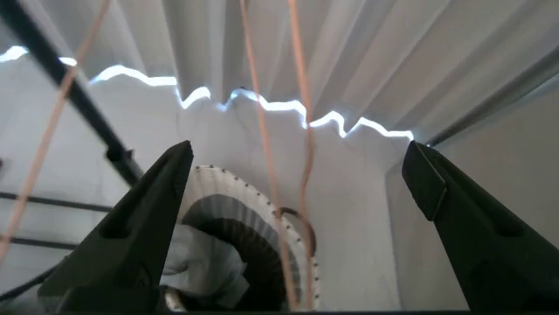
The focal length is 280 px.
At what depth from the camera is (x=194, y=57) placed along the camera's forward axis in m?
1.137

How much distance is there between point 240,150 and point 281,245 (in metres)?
0.539

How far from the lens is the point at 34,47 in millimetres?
241

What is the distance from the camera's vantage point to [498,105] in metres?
0.975

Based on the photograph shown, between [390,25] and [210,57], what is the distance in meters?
0.674

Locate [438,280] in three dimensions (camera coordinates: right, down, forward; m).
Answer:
(0.573, 0.429, 0.977)

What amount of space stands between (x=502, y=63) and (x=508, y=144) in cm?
36.2

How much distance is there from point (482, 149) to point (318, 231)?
67.0cm

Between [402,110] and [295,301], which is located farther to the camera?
[402,110]

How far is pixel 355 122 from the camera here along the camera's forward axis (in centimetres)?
141.4

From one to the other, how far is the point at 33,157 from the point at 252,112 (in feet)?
2.992

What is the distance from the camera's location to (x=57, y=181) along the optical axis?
1.087 meters

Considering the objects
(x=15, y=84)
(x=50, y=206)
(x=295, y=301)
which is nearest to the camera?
(x=295, y=301)

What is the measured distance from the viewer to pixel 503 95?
103.0 cm

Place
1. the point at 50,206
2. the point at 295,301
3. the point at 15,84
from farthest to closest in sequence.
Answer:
the point at 15,84
the point at 50,206
the point at 295,301

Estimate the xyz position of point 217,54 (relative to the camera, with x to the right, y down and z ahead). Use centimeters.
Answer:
(-22.3, -39.3, 107.6)

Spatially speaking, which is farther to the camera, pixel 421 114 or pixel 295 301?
pixel 421 114

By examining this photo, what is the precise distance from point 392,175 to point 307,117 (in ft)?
1.591

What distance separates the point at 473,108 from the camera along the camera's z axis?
1.177 metres

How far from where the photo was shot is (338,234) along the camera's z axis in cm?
120.9

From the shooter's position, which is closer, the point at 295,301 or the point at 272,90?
the point at 295,301

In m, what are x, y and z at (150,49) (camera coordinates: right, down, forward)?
(-0.522, -0.452, 1.175)

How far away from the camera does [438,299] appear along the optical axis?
957 mm
